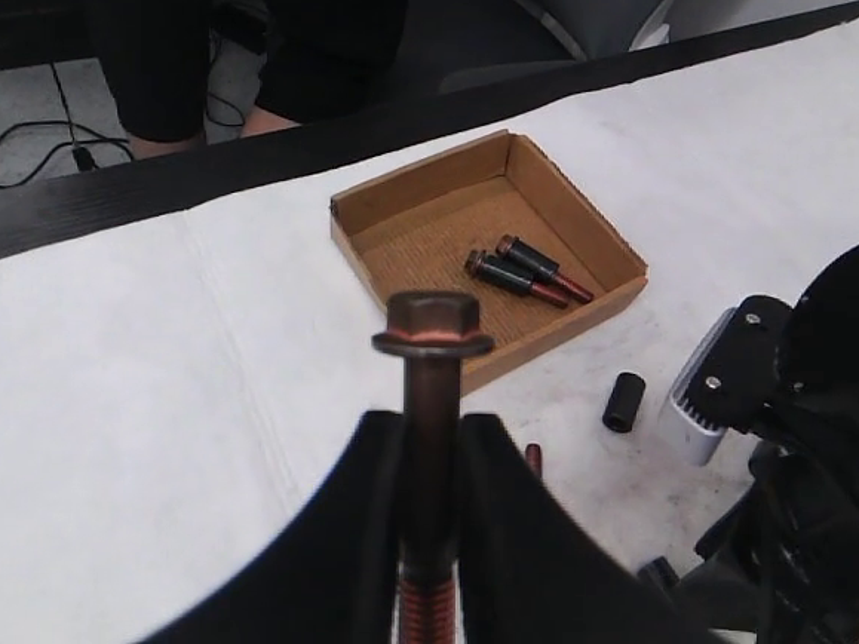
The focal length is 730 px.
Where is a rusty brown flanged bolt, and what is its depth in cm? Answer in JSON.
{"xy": [430, 331], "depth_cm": 11.1}
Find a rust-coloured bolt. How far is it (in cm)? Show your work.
Location: (484, 266)
Endpoints: (468, 260), (567, 299)
Apparent size = sqrt((567 - 468)^2 + (299 - 260)^2) = 106 px
Actual size ≈ 7.2 cm
Distance = focal length * actual size / apparent size = 730 * 7.2 / 106 = 49.6 cm
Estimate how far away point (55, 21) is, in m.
1.64
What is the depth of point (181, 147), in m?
1.05
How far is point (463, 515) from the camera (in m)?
0.10
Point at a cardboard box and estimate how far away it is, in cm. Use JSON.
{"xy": [408, 227], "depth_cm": 52.6}
